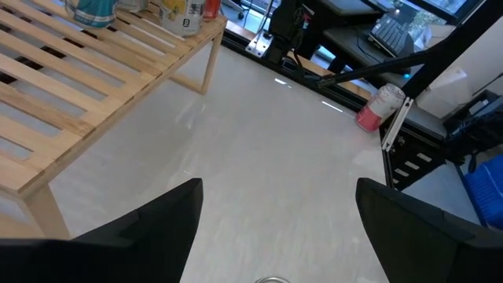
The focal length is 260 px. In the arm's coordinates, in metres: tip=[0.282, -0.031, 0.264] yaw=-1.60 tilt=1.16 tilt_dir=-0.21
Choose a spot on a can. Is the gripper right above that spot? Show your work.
Can: pixel (181, 12)
Where the gripper would land: below the picture
Offset right in the picture ≈ -0.088 m
Offset up in the picture ≈ 0.285 m
Picture right, in the arm's axes = (cos(yaw), sin(yaw)) = (cos(-1.60), sin(-1.60)) = (-0.029, -1.000)
Picture up, in the arm's axes = (-sin(yaw), cos(yaw)) = (1.000, -0.029)
Move = offset right * picture right + offset up * picture up = -0.088 * (-0.029, -1.000) + 0.285 * (1.000, -0.029) = (0.288, 0.080) m
Target = tip + move = (0.282, -0.031) + (0.288, 0.080) = (0.570, 0.049) m
Distance to move = sqrt(0.288^2 + 0.080^2) = 0.299 m
Lined up (within 0.02 m)? 0.299 >= 0.02, so no
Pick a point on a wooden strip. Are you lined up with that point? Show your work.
Wooden strip: pixel (39, 109)
Where the gripper would land: below the picture
Offset right in the picture ≈ -0.158 m
Offset up in the picture ≈ 0.100 m
Picture right, in the arm's axes = (cos(yaw), sin(yaw)) = (cos(-1.60), sin(-1.60)) = (-0.029, -1.000)
Picture up, in the arm's axes = (-sin(yaw), cos(yaw)) = (1.000, -0.029)
Move = offset right * picture right + offset up * picture up = -0.158 * (-0.029, -1.000) + 0.100 * (1.000, -0.029) = (0.105, 0.155) m
Target = tip + move = (0.282, -0.031) + (0.105, 0.155) = (0.387, 0.124) m
Distance to move = sqrt(0.105^2 + 0.155^2) = 0.187 m
Lined up (within 0.02 m)? 0.187 >= 0.02, so no
